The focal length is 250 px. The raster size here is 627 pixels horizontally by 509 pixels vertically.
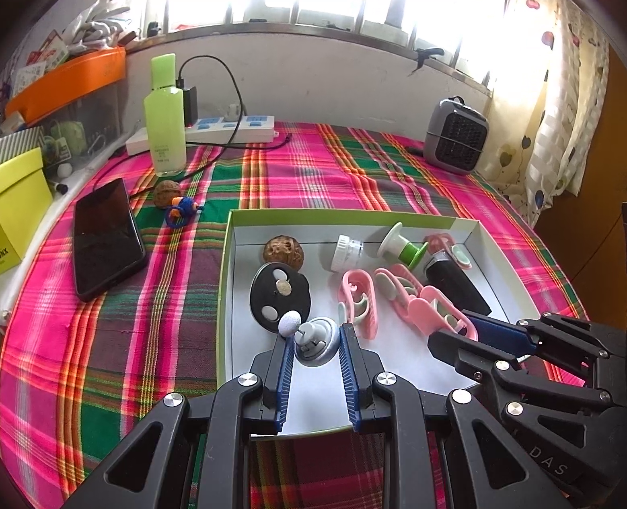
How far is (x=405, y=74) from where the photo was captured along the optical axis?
451mm

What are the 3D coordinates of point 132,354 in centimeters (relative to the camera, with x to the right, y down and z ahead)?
(-11.8, 6.3, 11.9)

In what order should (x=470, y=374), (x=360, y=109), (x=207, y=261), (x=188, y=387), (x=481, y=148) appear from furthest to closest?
(x=360, y=109)
(x=481, y=148)
(x=207, y=261)
(x=188, y=387)
(x=470, y=374)

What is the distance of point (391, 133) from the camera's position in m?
0.568

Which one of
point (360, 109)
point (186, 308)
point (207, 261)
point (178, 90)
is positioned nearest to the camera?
point (186, 308)

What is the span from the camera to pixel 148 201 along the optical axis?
22.3 cm

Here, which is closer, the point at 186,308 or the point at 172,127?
the point at 186,308

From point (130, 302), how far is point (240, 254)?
9.5 centimetres

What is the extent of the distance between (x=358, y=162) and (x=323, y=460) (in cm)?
35.1

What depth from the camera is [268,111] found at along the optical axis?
483 mm

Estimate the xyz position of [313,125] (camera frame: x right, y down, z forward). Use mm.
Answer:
(-1, -256, 443)

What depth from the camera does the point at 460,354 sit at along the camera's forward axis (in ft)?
0.333

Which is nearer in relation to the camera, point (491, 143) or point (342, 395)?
point (342, 395)

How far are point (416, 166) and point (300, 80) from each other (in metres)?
0.314

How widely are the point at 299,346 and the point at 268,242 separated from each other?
3.29 inches

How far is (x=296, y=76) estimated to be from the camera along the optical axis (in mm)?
439

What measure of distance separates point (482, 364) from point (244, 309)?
144mm

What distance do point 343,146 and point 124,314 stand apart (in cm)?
37.8

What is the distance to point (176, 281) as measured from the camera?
0.163 metres

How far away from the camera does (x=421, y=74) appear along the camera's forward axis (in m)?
0.450

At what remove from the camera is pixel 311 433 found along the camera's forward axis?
0.081m

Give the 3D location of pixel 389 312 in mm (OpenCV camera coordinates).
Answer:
(55, 42, 169)

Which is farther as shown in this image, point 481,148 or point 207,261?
point 481,148
